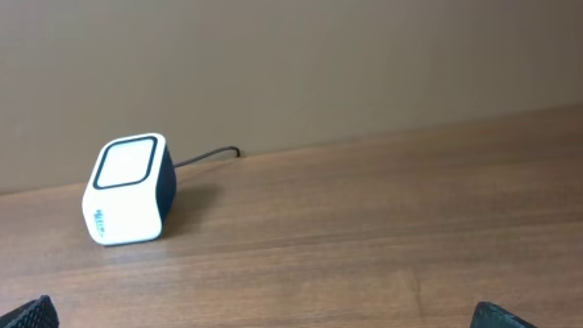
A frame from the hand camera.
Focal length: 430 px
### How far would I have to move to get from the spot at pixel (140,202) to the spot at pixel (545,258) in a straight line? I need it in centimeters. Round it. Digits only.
38

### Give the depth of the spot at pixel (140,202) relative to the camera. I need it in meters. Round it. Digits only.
0.46

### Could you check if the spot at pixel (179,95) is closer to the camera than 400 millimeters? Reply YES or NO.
NO

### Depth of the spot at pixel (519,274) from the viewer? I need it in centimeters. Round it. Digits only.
34

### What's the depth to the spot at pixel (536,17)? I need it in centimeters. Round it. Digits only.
55

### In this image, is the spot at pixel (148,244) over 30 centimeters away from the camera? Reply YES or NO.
YES

